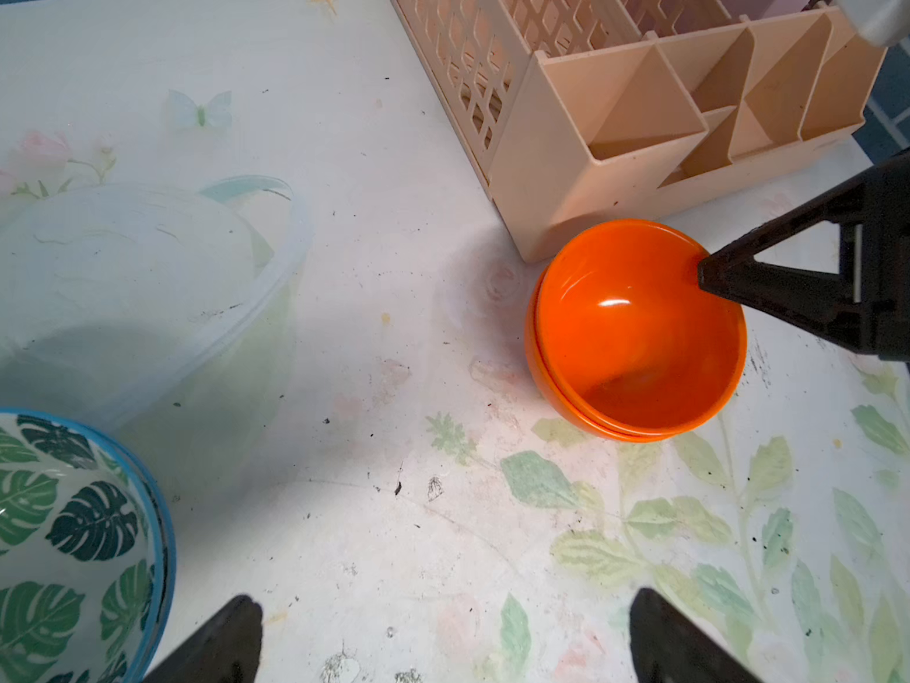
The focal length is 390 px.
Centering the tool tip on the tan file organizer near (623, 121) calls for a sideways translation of 0.110 m to the right.
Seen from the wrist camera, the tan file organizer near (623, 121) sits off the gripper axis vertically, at 0.106 m up.
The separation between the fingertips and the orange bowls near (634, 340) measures 0.207 m.
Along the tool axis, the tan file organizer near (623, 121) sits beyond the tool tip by 0.218 m.
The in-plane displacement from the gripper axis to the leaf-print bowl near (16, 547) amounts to 0.190 m to the left and 0.055 m down.
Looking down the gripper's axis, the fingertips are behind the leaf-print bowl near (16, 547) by 0.059 m.
